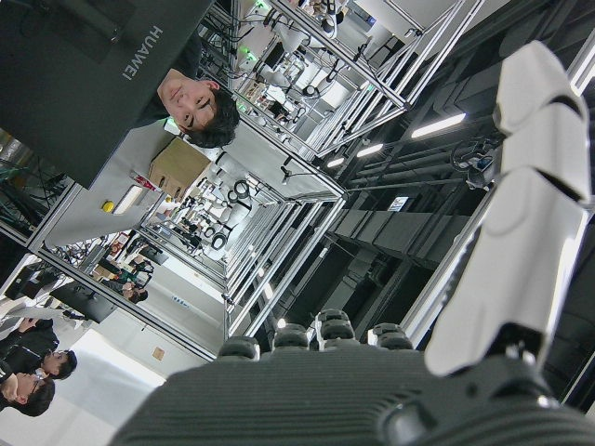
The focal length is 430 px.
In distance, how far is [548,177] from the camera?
0.410ft

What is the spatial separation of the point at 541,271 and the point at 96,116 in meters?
0.817

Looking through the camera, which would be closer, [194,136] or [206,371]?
[206,371]

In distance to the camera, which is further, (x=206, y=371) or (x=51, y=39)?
(x=51, y=39)

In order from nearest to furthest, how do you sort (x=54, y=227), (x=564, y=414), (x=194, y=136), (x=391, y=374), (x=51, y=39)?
(x=564, y=414) < (x=391, y=374) < (x=51, y=39) < (x=194, y=136) < (x=54, y=227)

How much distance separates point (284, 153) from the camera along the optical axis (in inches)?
94.38

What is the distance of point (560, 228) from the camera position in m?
0.131

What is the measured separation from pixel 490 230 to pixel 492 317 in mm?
25

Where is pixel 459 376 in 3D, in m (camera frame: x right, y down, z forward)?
(0.036, 0.034, 0.096)

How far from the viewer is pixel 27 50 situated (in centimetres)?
77.9

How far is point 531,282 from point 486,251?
0.081ft

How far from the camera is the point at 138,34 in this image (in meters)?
0.767

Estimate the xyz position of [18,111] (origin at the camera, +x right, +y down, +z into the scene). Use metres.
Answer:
(-0.521, -0.212, 0.797)

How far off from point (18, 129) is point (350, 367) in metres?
0.898

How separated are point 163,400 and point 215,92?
1.284 m

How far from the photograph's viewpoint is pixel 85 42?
77.0 cm

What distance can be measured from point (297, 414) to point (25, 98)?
34.64 inches

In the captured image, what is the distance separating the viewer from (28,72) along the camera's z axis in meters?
0.783

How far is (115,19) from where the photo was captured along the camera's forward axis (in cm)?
76.4

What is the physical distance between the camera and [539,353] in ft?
0.411

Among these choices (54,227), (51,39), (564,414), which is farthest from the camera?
(54,227)

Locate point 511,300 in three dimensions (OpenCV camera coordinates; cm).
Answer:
(6.3, 2.2, 12.6)

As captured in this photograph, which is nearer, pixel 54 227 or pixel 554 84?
pixel 554 84
